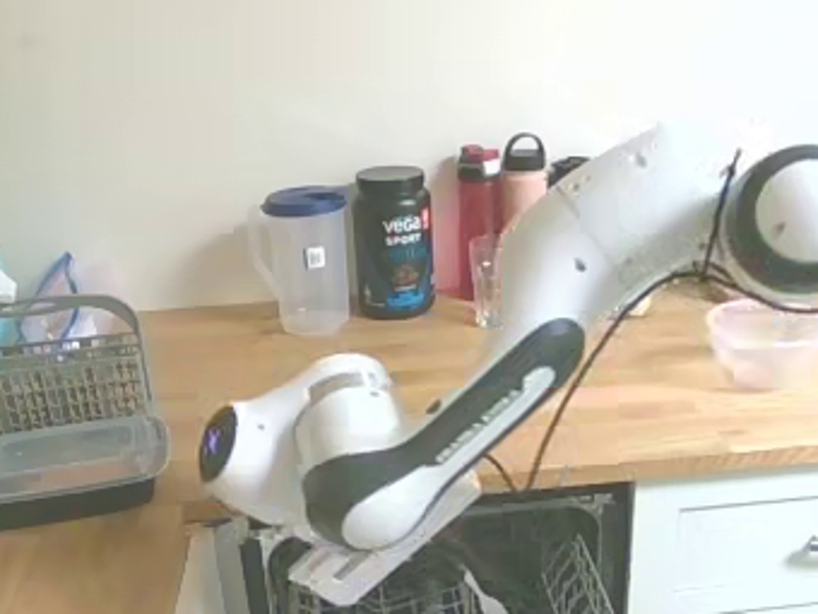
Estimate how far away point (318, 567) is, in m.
0.93
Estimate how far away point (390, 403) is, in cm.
79.8
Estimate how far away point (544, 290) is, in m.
0.69
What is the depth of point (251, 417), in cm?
80.5
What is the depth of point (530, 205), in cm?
72.5
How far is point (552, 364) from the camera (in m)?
0.69
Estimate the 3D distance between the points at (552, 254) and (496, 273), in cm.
4.8
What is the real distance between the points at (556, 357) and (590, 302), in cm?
4.9
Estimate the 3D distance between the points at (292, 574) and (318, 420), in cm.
23.3
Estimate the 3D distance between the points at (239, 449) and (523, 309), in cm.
26.8
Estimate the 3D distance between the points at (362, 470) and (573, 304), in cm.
20.3
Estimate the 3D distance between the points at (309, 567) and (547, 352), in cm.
37.8
